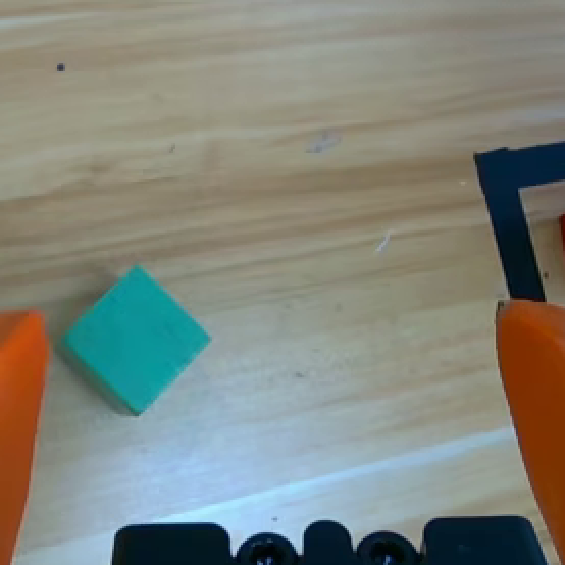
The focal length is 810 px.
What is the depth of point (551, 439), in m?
0.117
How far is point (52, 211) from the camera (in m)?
0.333
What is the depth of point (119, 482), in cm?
32.4
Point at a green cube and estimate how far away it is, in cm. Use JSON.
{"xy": [135, 341], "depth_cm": 29.3}
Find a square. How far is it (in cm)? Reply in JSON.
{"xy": [506, 172], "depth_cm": 39.4}
